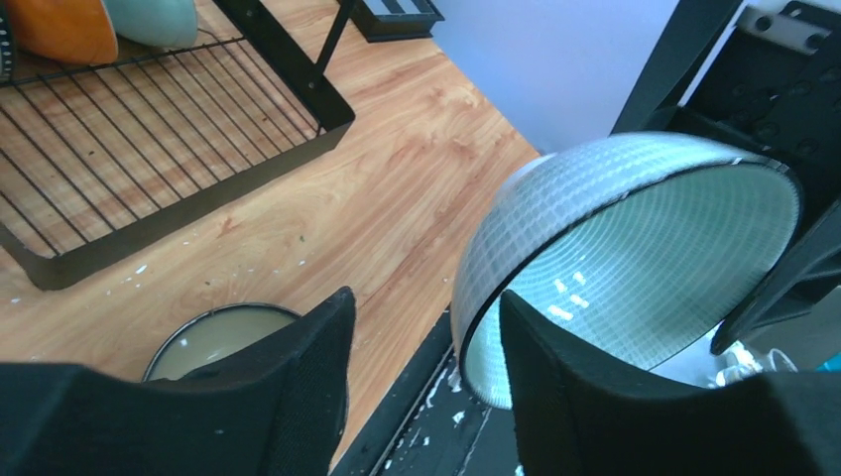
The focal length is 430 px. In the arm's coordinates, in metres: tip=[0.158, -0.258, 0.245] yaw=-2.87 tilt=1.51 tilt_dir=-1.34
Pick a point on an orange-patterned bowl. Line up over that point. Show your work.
Orange-patterned bowl: pixel (62, 27)
Going straight down, the gripper lands at: (426, 295)
Offset right in the picture ≈ -0.209 m
Offset up in the picture ≈ 0.218 m
Picture right, in the arm's axes = (cos(yaw), sin(yaw)) = (cos(-2.87), sin(-2.87)) = (-0.963, -0.268)
Picture up, in the arm's axes = (-sin(yaw), cos(yaw)) = (0.268, -0.963)
Move = offset right × picture right + offset up × picture up = -0.209 × (-0.963, -0.268) + 0.218 × (0.268, -0.963) = (0.260, -0.154) m
New position = tip + move = (0.158, -0.258) + (0.260, -0.154) = (0.418, -0.412) m
Distance to move = √(0.260² + (-0.154)²) = 0.302 m
Lined up to begin with (within 0.02 m)? 0.302 ≥ 0.02, so no
